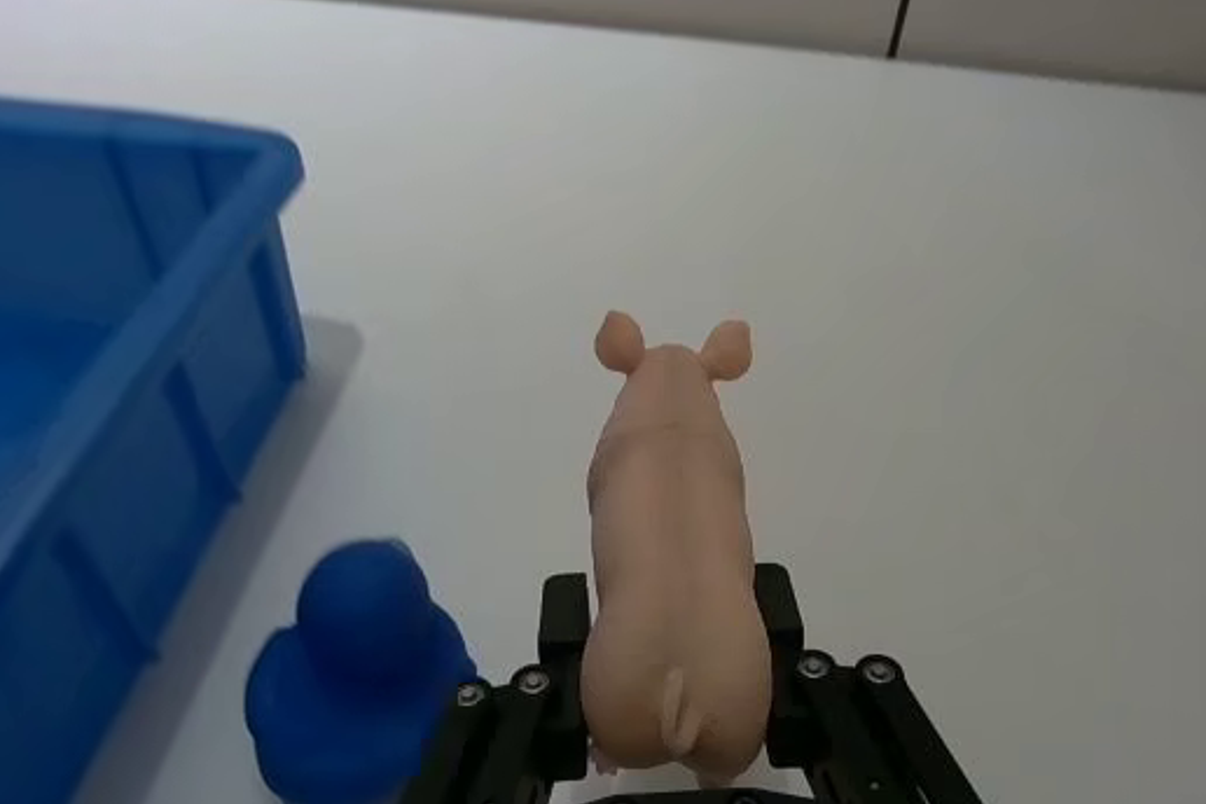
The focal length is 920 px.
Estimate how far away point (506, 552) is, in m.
0.24
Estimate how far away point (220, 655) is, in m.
0.21
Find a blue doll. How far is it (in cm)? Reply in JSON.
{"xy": [354, 671], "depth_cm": 17.8}
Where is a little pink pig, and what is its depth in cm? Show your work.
Position in the image: (669, 508)
Edge pixels: (592, 545), (751, 551)
Size in the image = sqrt((751 - 592)^2 + (551 - 545)^2) = 159 px
Physical size ≈ 2.6 cm
Depth = focal length * physical size / size in the image = 920 * 2.6 / 159 = 15.0 cm
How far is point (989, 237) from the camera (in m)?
0.36
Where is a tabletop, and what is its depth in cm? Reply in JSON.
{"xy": [1066, 272], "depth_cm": 34.8}
